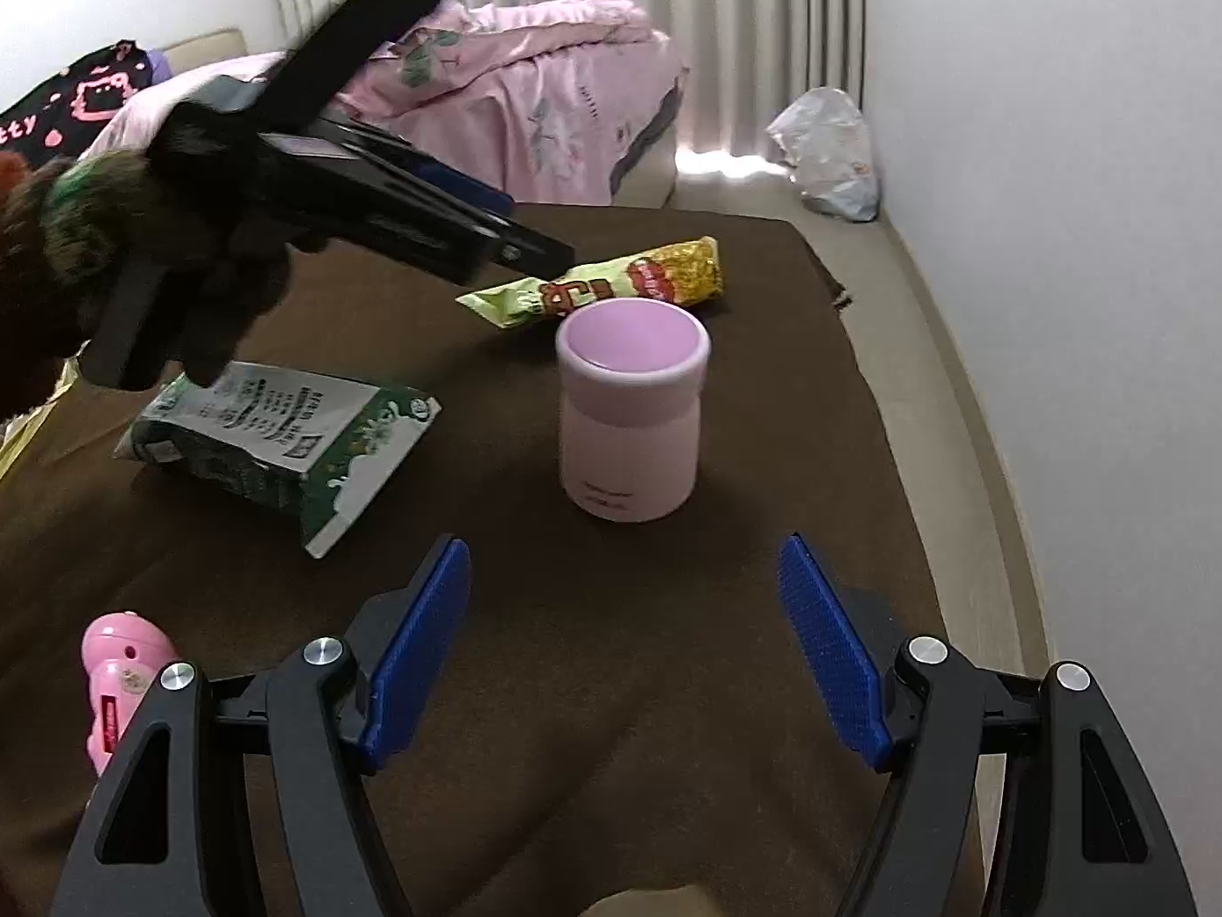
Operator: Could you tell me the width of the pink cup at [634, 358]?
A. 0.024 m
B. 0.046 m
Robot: B.
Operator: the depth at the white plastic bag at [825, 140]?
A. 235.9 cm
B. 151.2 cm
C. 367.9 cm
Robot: B.
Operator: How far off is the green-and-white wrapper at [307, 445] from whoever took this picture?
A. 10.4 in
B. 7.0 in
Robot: B.
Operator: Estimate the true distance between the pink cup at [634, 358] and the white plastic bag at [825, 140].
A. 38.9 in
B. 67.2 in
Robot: B.
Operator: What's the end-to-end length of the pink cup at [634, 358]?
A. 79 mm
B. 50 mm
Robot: A.
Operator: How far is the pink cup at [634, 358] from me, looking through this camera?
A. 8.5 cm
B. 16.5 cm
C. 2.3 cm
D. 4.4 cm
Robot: B.
